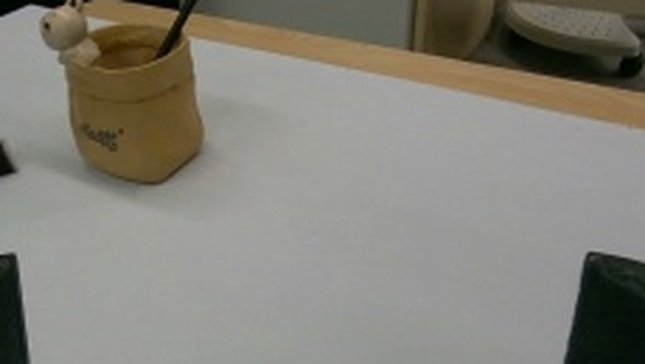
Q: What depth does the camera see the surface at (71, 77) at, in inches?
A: 13.7 inches
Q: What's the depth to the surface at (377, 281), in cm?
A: 29.9 centimeters
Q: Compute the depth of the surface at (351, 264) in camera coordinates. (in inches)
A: 12.2 inches
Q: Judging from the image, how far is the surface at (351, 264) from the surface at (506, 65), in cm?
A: 173.5 centimeters
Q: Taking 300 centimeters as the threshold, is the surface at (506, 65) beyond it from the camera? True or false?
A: False
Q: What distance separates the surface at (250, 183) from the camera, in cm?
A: 37.1 centimeters
